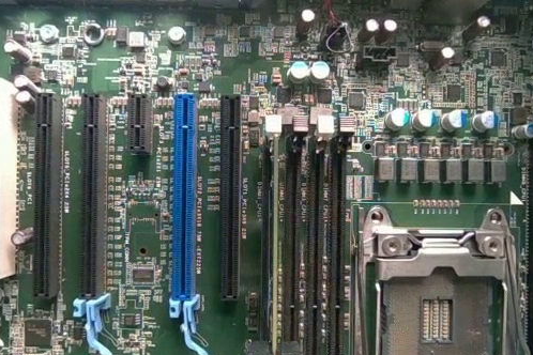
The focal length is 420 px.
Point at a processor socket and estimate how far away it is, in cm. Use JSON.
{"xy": [438, 306], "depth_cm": 19.3}
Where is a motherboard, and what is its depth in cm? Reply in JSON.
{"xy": [149, 242], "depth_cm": 19.3}
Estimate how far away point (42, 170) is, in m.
0.185
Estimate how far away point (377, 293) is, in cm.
19.1
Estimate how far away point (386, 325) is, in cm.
19.2
